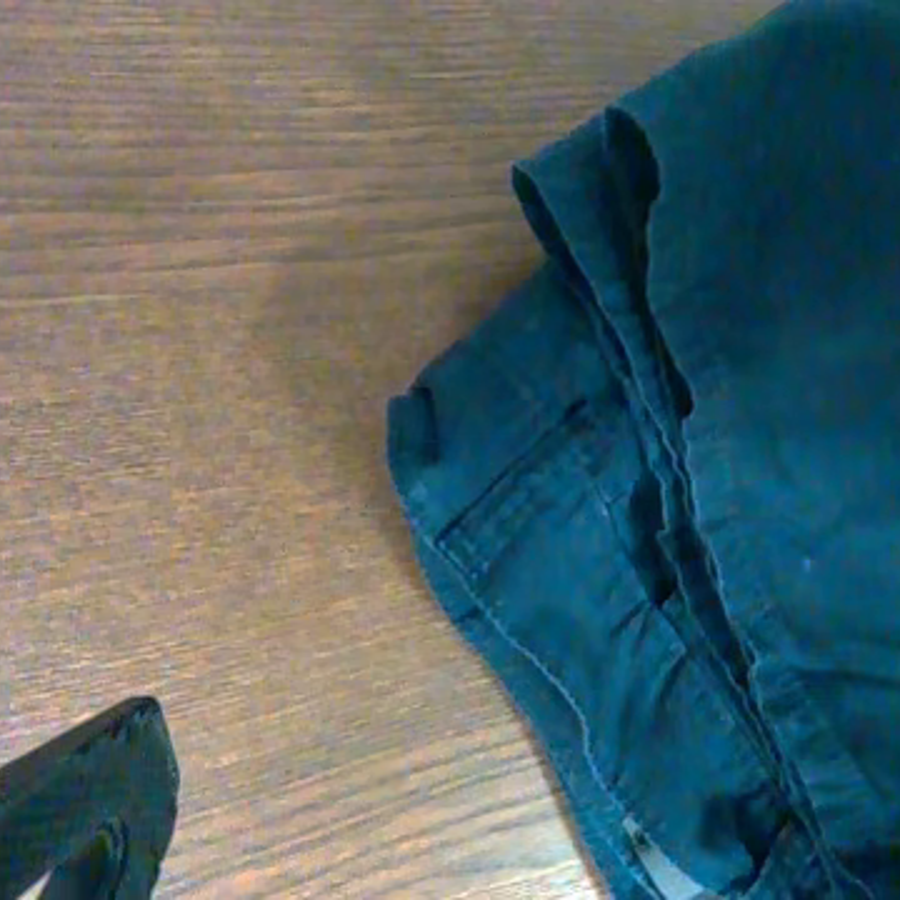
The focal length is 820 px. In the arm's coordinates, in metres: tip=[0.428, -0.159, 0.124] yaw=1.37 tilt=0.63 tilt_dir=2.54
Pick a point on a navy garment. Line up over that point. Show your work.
Navy garment: at (696, 571)
Where the gripper would land: (435, 627)
Gap right in the picture ≈ 0.071 m
Gap up in the picture ≈ 0.016 m
Picture right, in the arm's axes = (cos(yaw), sin(yaw)) = (cos(1.37), sin(1.37)) = (0.199, 0.980)
Picture up, in the arm's axes = (-sin(yaw), cos(yaw)) = (-0.980, 0.199)
Move = gap right × picture right + gap up × picture up = 0.071 × (0.199, 0.980) + 0.016 × (-0.980, 0.199) = (-0.002, 0.073) m
New position = tip + move = (0.428, -0.159) + (-0.002, 0.073) = (0.426, -0.086) m
Length of the move = √((-0.002)² + 0.073²) = 0.073 m
Lined up before moving (within 0.02 m)? 0.073 ≥ 0.02, so no
